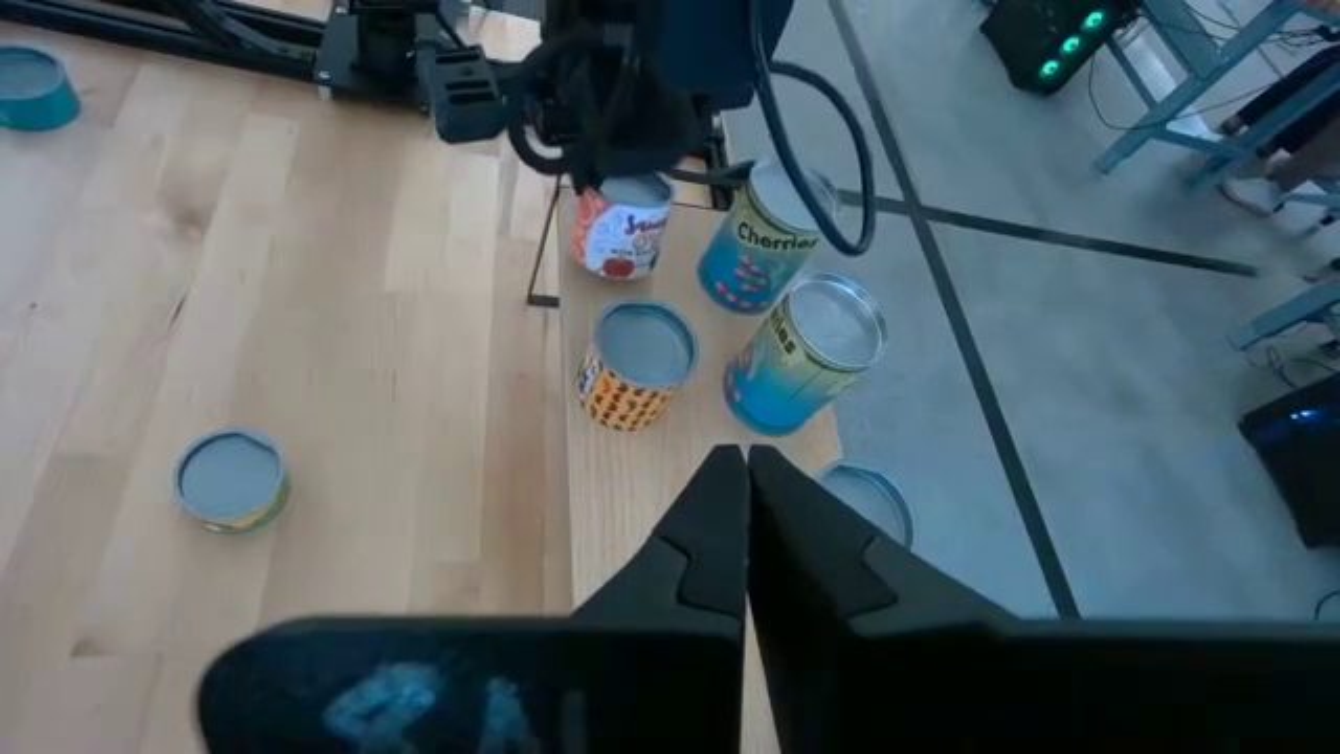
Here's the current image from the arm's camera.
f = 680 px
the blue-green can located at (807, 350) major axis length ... 11.7 centimetres
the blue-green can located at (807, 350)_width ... 6.2 centimetres
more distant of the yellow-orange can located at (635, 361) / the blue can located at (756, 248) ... the blue can
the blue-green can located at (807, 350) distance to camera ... 39.4 centimetres
